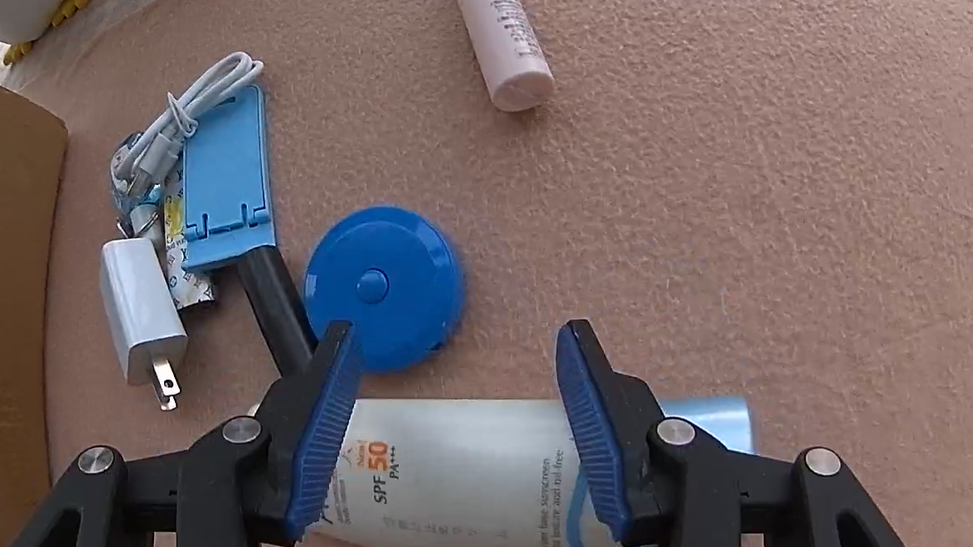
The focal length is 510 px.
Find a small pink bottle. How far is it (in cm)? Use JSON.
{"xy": [517, 75], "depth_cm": 14.7}
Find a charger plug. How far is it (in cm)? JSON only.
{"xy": [148, 334], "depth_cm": 14.8}
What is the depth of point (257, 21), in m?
0.219
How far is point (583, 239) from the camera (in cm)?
14.7
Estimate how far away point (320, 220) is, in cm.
17.4
